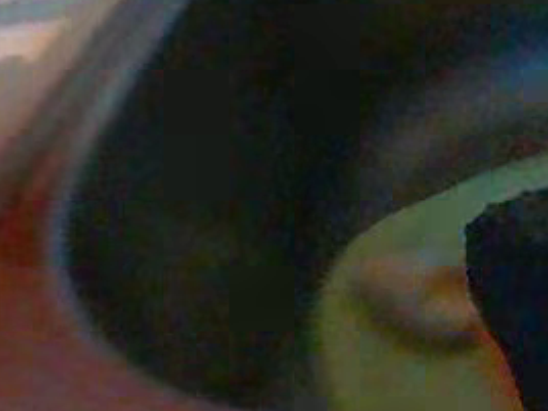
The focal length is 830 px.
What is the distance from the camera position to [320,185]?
41.7 centimetres

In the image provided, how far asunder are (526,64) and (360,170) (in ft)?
0.349

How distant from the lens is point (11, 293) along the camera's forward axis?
0.743 feet

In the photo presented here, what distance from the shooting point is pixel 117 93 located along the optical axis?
30.3 centimetres

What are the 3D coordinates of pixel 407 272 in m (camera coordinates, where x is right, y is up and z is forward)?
(0.059, -0.030, 0.381)

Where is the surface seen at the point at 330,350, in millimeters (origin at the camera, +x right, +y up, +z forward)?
(24, -64, 374)

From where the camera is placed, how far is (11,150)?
0.292 metres

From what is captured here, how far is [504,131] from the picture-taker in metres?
0.450

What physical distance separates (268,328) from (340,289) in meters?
0.044

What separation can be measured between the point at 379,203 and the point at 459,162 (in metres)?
0.049

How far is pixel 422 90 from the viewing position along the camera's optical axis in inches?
18.10

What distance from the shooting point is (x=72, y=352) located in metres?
0.198

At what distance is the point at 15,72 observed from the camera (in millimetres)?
356

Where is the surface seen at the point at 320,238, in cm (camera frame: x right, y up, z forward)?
(2.2, -1.6, 40.9)

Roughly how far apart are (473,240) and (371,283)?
0.283 m

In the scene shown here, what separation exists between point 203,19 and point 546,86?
0.198 m

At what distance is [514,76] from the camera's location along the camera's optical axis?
0.456 meters
